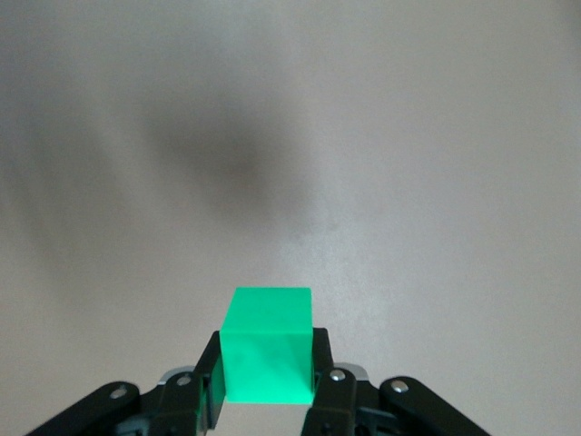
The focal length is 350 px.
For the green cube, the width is 3cm.
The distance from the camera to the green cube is 13cm.
